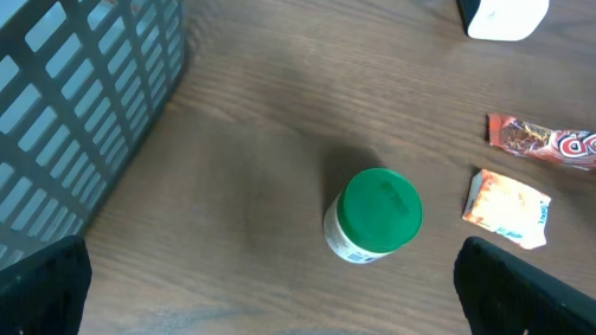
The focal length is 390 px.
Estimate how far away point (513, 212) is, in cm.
36.7
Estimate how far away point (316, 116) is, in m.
0.436
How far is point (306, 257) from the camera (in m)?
0.364
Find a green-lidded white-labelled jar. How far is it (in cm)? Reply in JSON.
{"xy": [376, 212], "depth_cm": 30.6}
